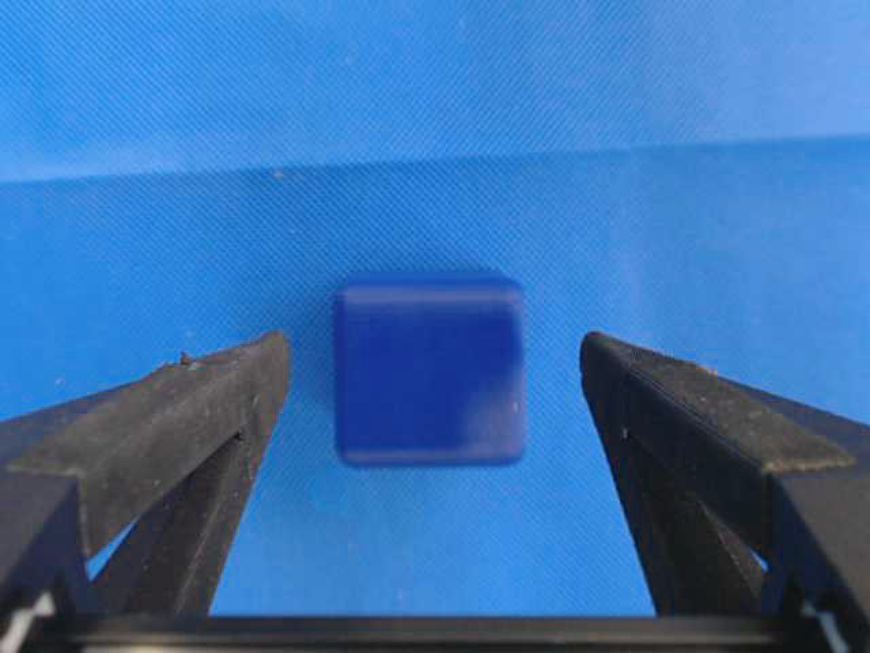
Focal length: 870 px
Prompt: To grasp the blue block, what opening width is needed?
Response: It measures about 4.0 centimeters.

